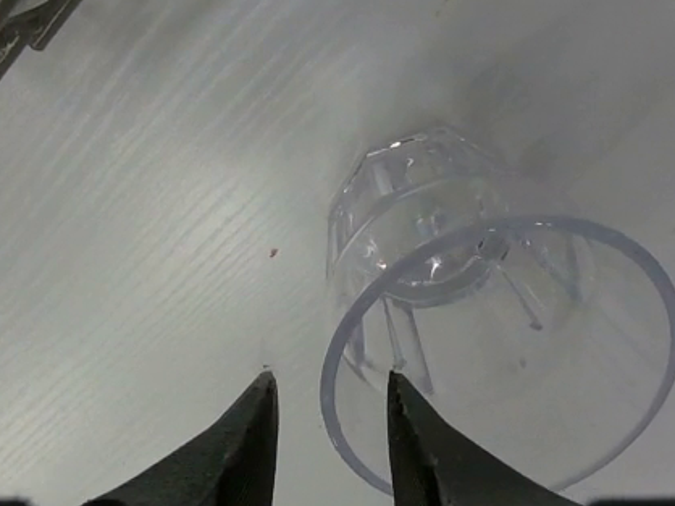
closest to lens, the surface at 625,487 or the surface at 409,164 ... The surface at 409,164.
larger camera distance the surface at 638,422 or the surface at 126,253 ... The surface at 638,422.
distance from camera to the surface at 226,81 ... 7.5 inches.
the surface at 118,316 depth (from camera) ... 8.8 inches.
